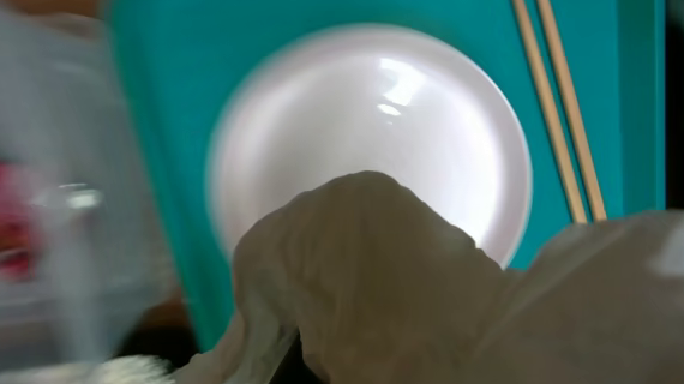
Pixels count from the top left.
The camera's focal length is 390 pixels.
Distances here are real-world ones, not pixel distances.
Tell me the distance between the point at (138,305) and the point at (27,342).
Best guess: 9.6 centimetres.

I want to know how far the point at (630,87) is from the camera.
Around 21.8 centimetres.

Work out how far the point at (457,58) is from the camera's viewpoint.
Its depth is about 20.2 centimetres.

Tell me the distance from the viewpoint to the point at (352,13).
About 21.9 centimetres.

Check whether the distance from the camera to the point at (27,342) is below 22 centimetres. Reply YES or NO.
NO.

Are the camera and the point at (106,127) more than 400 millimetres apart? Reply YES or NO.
NO.

